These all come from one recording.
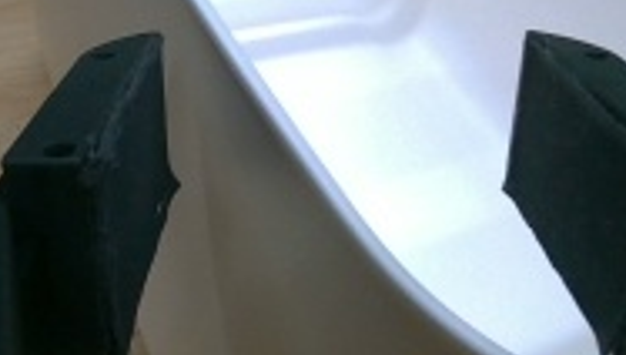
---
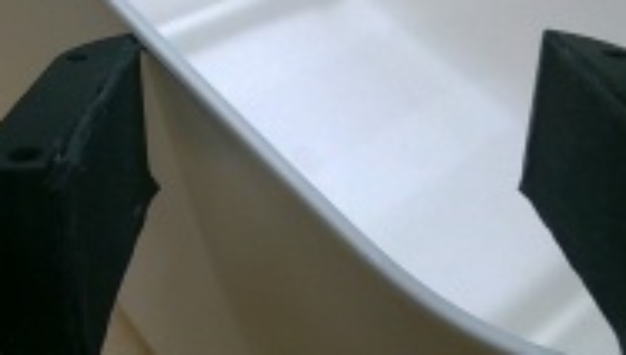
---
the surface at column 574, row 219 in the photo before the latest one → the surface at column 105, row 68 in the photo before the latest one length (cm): 6.4
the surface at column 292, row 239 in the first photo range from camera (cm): 9.4
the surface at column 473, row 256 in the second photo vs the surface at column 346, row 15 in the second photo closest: surface at column 473, row 256 in the second photo
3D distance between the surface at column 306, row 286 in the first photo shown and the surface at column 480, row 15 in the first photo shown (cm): 24.2
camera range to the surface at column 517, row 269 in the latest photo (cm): 24.3
